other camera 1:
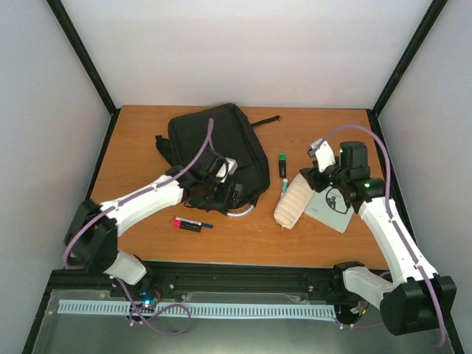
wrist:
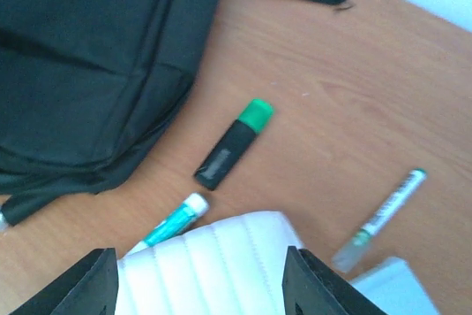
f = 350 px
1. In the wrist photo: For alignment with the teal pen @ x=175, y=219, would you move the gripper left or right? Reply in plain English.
Horizontally, the teal pen @ x=175, y=219 is offset from the gripper to the left.
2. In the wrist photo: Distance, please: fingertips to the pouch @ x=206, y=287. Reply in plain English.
The pouch @ x=206, y=287 is located 16.2 centimetres from the end effector's fingertips.
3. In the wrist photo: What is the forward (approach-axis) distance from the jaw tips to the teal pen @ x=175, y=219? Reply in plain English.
The forward offset of the teal pen @ x=175, y=219 from the gripper's fingertips along the gripper's axis is 16.3 centimetres.
